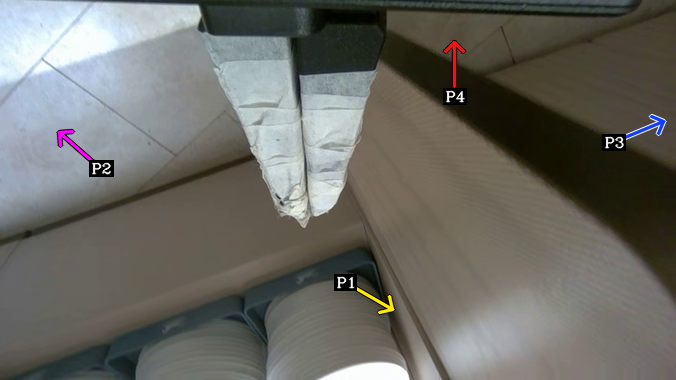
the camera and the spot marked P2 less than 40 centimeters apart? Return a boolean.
False

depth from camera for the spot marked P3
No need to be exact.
Somewhere near 65 centimeters.

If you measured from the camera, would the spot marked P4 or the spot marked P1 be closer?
Closer: the spot marked P1

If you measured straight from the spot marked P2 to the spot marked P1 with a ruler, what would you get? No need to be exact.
Close to 88 centimeters.

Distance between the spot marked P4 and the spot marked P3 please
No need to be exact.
Somewhere around 51 centimeters.

